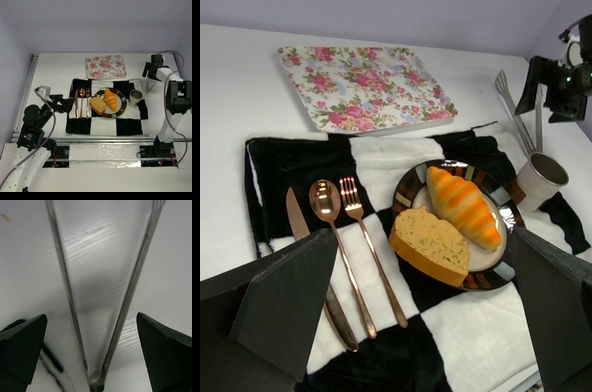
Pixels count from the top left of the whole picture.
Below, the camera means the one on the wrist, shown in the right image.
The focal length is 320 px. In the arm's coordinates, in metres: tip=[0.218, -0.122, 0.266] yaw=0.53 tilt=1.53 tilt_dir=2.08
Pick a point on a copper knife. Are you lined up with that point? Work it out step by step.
Copper knife: pixel (339, 319)
Spot straight below the gripper: (338, 347)
Error right in the picture: about -0.004 m
Error up in the picture: about 0.029 m
Picture right, in the arm's axes = (cos(yaw), sin(yaw)) = (cos(0.53), sin(0.53)) = (0.863, 0.506)
Picture up, in the arm's axes = (-sin(yaw), cos(yaw)) = (-0.506, 0.863)
Move = error right * picture right + error up * picture up = -0.004 * (0.863, 0.506) + 0.029 * (-0.506, 0.863) = (-0.018, 0.023) m
New position = tip + move = (0.218, -0.122) + (-0.018, 0.023) = (0.200, -0.099) m
Length of the move = sqrt((-0.018)^2 + 0.023^2) = 0.029 m
Lined up (within 0.02 m)? 0.029 >= 0.02, so no
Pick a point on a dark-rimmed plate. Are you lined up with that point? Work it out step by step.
Dark-rimmed plate: pixel (496, 278)
Spot straight below the gripper: (338, 347)
Error right in the picture: about 0.198 m
Error up in the picture: about 0.104 m
Picture right, in the arm's axes = (cos(yaw), sin(yaw)) = (cos(0.53), sin(0.53)) = (0.863, 0.506)
Picture up, in the arm's axes = (-sin(yaw), cos(yaw)) = (-0.506, 0.863)
Move = error right * picture right + error up * picture up = 0.198 * (0.863, 0.506) + 0.104 * (-0.506, 0.863) = (0.118, 0.190) m
New position = tip + move = (0.218, -0.122) + (0.118, 0.190) = (0.336, 0.068) m
Length of the move = sqrt(0.118^2 + 0.190^2) = 0.224 m
Lined up (within 0.02 m)? 0.224 >= 0.02, so no
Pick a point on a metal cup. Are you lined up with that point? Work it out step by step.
Metal cup: pixel (542, 180)
Spot straight below the gripper: (338, 347)
Error right in the picture: about 0.267 m
Error up in the picture: about 0.255 m
Picture right, in the arm's axes = (cos(yaw), sin(yaw)) = (cos(0.53), sin(0.53)) = (0.863, 0.506)
Picture up, in the arm's axes = (-sin(yaw), cos(yaw)) = (-0.506, 0.863)
Move = error right * picture right + error up * picture up = 0.267 * (0.863, 0.506) + 0.255 * (-0.506, 0.863) = (0.101, 0.355) m
New position = tip + move = (0.218, -0.122) + (0.101, 0.355) = (0.319, 0.233) m
Length of the move = sqrt(0.101^2 + 0.355^2) = 0.369 m
Lined up (within 0.02 m)? 0.369 >= 0.02, so no
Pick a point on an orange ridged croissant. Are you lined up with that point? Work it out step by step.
Orange ridged croissant: pixel (462, 206)
Spot straight below the gripper: (338, 347)
Error right in the picture: about 0.134 m
Error up in the picture: about 0.188 m
Picture right, in the arm's axes = (cos(yaw), sin(yaw)) = (cos(0.53), sin(0.53)) = (0.863, 0.506)
Picture up, in the arm's axes = (-sin(yaw), cos(yaw)) = (-0.506, 0.863)
Move = error right * picture right + error up * picture up = 0.134 * (0.863, 0.506) + 0.188 * (-0.506, 0.863) = (0.021, 0.230) m
New position = tip + move = (0.218, -0.122) + (0.021, 0.230) = (0.239, 0.108) m
Length of the move = sqrt(0.021^2 + 0.230^2) = 0.231 m
Lined up (within 0.02 m)? 0.231 >= 0.02, so no
